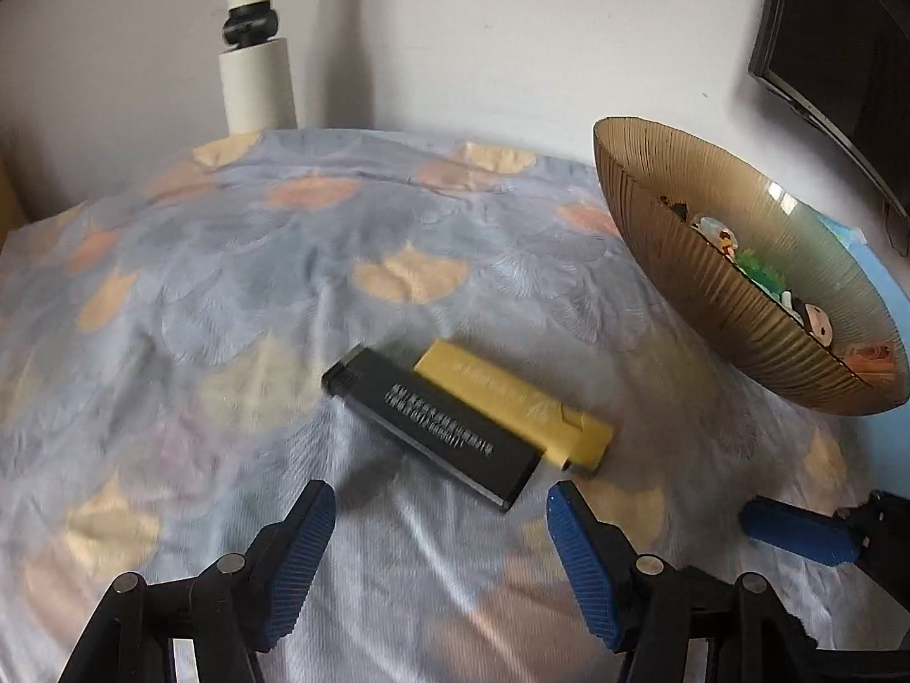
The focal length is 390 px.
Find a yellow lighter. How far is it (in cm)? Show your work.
Pixel: (515, 410)
Edge pixels: (419, 359), (602, 456)
Apparent size = sqrt((602 - 419)**2 + (456 - 359)**2) = 207 px
Real size ~ 7.5 cm
Distance = focal length * real size / apparent size = 390 * 7.5 / 207 = 14.1 cm
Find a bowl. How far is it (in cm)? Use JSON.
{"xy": [683, 293], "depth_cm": 13.8}
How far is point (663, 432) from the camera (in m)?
0.143
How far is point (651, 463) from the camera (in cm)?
13.5
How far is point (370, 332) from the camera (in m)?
0.164
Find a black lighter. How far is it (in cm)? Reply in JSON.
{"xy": [436, 429], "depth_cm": 12.7}
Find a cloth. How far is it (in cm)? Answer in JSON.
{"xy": [202, 318], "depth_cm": 15.4}
